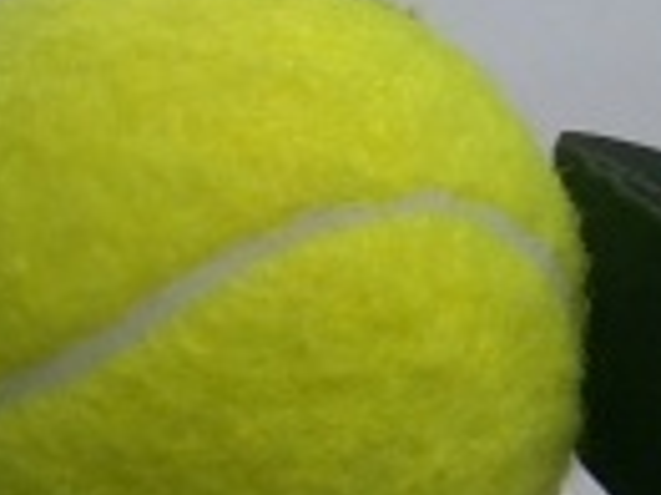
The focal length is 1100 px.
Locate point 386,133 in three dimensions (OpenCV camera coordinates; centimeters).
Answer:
(0.3, -0.7, 6.7)

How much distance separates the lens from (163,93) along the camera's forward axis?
6.4 cm

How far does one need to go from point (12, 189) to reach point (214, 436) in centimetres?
1.8

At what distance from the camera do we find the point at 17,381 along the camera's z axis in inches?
2.40

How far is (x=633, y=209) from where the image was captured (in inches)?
3.66

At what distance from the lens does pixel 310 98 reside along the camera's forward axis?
0.216ft

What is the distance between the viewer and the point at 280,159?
0.063 m

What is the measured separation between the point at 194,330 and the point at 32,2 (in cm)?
2.7

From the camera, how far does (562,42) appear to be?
354mm

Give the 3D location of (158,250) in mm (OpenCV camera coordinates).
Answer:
(-10, 0, 61)

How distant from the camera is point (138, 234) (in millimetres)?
61

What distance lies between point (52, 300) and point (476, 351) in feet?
0.083

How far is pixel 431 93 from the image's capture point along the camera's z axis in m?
0.072

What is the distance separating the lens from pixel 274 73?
0.217 ft

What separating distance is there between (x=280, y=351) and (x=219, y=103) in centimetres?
1.5

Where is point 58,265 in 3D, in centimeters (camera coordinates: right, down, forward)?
(-1.5, 0.1, 6.1)
